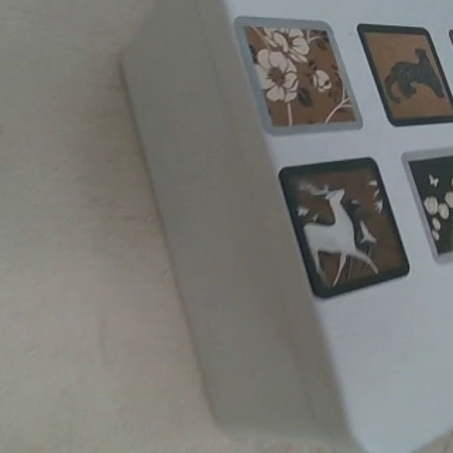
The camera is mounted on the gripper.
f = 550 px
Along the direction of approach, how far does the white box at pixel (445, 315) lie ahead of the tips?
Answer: 7.3 centimeters
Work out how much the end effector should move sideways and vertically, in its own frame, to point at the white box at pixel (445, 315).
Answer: 6.7 centimeters right; 2.9 centimeters down
